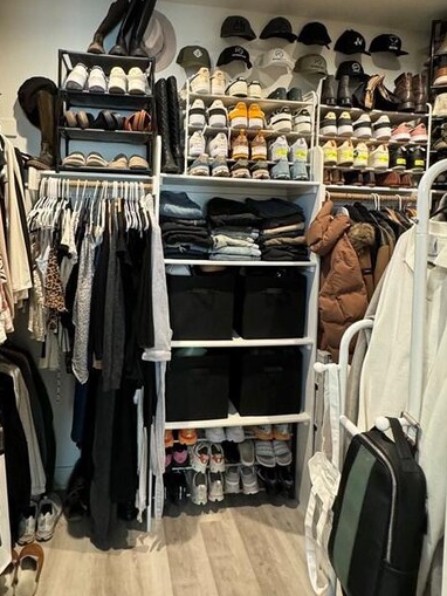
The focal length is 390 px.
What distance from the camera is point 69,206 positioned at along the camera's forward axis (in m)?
1.67

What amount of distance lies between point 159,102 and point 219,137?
338 millimetres

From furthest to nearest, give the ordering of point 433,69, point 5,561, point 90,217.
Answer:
1. point 433,69
2. point 90,217
3. point 5,561

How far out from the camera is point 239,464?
2.25 meters

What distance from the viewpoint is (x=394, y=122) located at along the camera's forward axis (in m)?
2.13

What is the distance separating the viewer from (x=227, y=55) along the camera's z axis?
1.83 metres

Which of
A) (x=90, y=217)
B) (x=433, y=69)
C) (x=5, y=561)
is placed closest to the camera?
(x=5, y=561)

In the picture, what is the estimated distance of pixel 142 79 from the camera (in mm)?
1660

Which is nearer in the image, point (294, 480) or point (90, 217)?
point (90, 217)

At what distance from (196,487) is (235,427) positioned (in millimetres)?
350

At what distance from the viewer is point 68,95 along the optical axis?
64.5 inches

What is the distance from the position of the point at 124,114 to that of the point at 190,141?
1.27ft

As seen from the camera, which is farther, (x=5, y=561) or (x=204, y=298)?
(x=204, y=298)

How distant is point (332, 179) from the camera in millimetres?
2036

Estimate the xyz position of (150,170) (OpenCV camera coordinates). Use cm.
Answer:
(-36, -63, 180)

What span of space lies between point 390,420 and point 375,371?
9.5 inches

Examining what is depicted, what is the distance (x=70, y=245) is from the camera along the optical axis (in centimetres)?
160

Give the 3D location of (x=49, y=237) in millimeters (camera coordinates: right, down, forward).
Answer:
(-760, -275, 1612)

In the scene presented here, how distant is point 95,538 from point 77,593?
0.80ft

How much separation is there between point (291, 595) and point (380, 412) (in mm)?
985

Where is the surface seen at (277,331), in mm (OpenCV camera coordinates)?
(257, 140, 2058)

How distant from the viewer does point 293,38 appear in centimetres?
191

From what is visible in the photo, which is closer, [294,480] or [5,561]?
[5,561]
